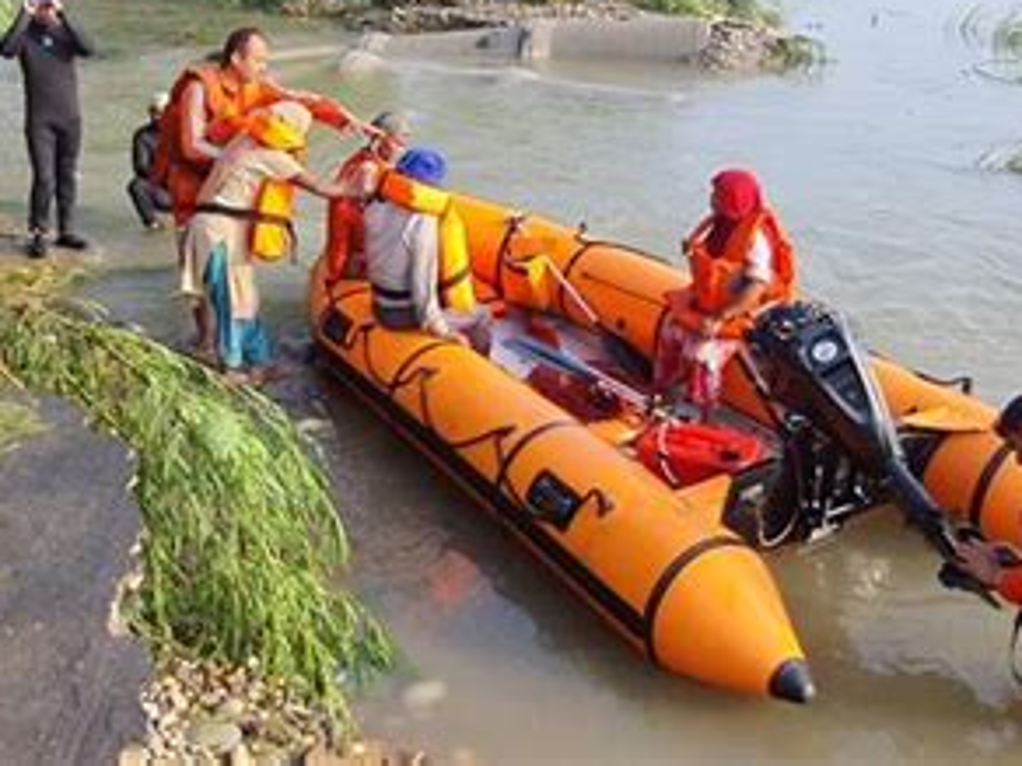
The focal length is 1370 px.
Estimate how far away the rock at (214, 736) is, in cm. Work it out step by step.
Edges: (187, 738), (241, 738)
Real span: about 12.6 cm
Span in pixels = 241 - 187 = 54 px
Depth = focal length * real span / span in pixels = 1370 * 12.6 / 54 = 319.7 cm
